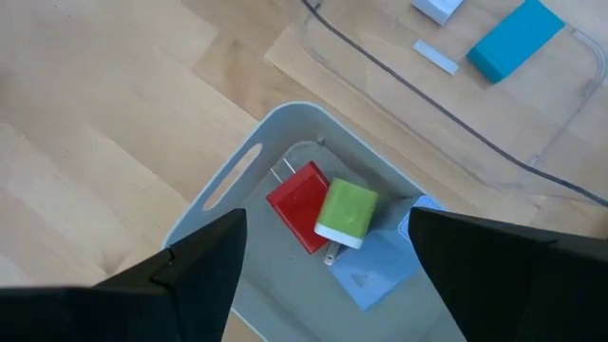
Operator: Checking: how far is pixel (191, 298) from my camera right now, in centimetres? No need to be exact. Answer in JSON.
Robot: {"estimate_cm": 6}
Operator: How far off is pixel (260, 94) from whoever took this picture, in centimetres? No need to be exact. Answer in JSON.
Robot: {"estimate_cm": 27}
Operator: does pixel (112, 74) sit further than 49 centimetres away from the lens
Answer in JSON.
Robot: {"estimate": false}
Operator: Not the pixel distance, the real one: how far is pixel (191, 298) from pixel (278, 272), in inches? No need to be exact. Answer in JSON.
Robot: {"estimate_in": 8}
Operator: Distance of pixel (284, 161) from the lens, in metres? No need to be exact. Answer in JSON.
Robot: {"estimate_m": 0.26}
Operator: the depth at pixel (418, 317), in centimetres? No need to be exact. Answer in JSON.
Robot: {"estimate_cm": 24}
